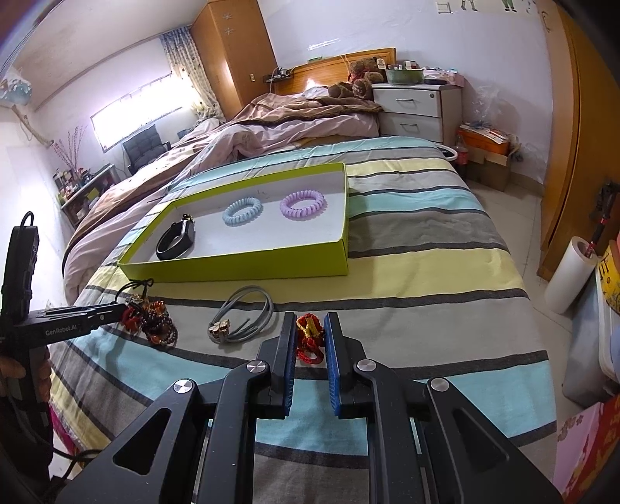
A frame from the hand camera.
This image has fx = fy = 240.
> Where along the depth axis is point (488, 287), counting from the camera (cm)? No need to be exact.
14 cm
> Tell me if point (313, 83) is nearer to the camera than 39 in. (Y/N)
N
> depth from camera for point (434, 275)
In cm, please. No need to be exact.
16 cm
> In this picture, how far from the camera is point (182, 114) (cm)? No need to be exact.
224 cm
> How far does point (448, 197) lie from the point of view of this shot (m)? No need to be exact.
0.22 m
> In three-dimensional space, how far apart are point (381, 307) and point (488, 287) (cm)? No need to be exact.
8 cm
